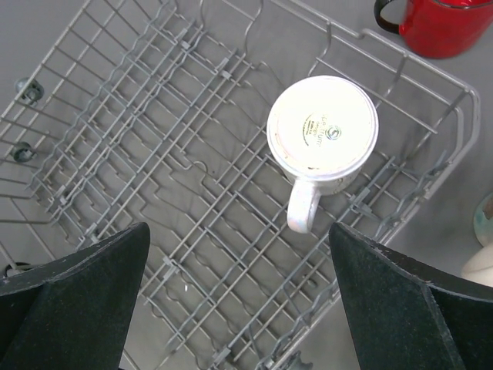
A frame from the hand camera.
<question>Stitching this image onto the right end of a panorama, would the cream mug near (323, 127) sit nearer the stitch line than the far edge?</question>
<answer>No.</answer>
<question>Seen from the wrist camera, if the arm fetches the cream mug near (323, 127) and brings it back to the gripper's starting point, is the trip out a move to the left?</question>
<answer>No.</answer>
